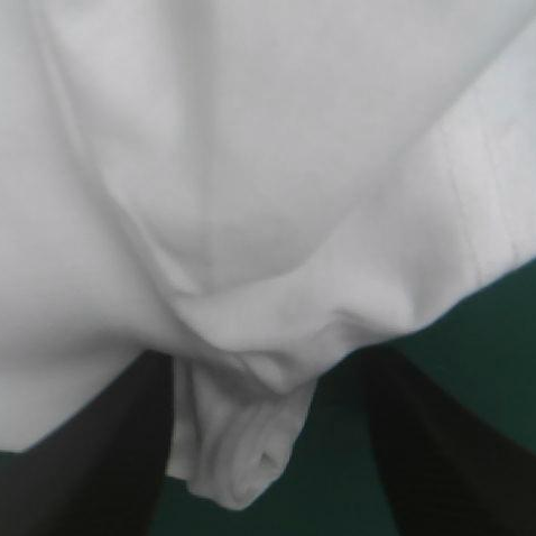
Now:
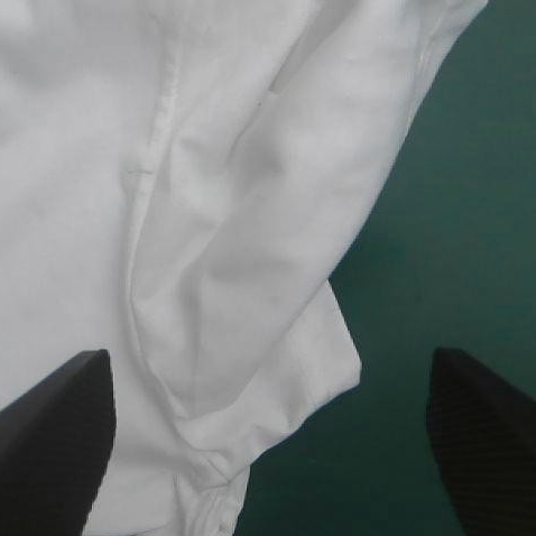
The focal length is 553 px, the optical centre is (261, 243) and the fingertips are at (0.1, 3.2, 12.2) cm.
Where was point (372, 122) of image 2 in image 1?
out of view
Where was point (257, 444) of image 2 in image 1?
[343, 343]
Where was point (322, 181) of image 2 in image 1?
out of view
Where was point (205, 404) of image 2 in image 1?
[236, 266]
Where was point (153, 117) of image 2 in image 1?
out of view
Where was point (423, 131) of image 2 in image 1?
out of view
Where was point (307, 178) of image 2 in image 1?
out of view
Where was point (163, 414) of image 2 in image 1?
[149, 282]
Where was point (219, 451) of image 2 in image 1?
[264, 352]
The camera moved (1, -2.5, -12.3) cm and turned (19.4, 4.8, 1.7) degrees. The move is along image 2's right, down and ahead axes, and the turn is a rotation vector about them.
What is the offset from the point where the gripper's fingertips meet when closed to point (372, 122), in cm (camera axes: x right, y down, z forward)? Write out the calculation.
Same point in image 1: out of view, so can't triangulate
Depth ≈ 18.9 cm
Right of the camera = (x − centre x) × depth / focal length = (372 − 261) × 18.9 / 553 = 3.8 cm
Down from the camera = (y − centre y) × depth / focal length = (122 − 243) × 18.9 / 553 = -4.1 cm
From the fingertips = (right, down, depth) − fingertips = (3.8, -4.1, 18.9) − (0.1, 3.2, 12.2) = (3.7, -7.3, 6.7) cm
Between the fingers? no
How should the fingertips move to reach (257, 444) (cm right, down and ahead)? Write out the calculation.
Same point in image 1: (343, 343)
Lens distortion: small
With the camera's turn undone = (343, 343) rotated by (-19.4, -4.8, -1.7) degrees = (310, 553)
Shift in y = 553 − 444 = 109 px
Pixels from centre = 553 − 243 = 310 px
Depth = (focal length × move down − pixels from centre × move ahead) / shift = (553 × (-2.5) − 310 × (-12.3)) / 109 = (-1382.5 − (-3813)) / 109 = 2430.5 / 109 = 22.3 cm
Right of the camera = (x − centre x) × depth / focal length = (257 − 261) × 22.3 / 553 = -0.2 cm
Down from the camera = (y − centre y) × depth / focal length = (444 − 243) × 22.3 / 553 = 8.1 cm
From the fingertips = (right, down, depth) − fingertips = (-0.2, 8.1, 22.3) − (0.1, 3.2, 12.2) = (-0.3, 4.9, 10.1) cm
Between the fingers? no
